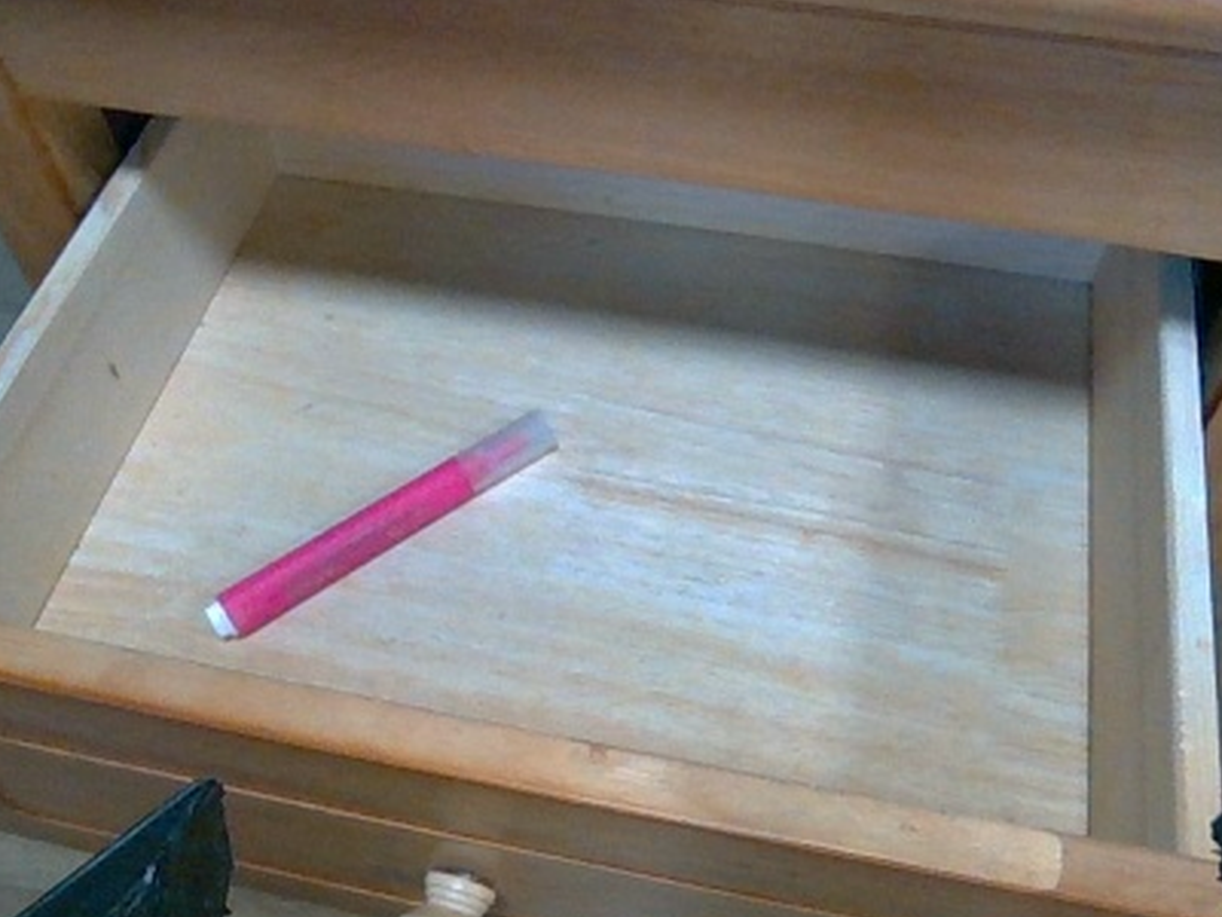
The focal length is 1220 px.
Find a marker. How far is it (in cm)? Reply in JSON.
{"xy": [383, 527], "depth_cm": 40.0}
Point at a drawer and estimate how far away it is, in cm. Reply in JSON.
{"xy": [548, 774], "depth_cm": 25.1}
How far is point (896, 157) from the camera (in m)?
0.31
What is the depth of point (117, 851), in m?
0.09
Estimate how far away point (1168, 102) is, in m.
0.28
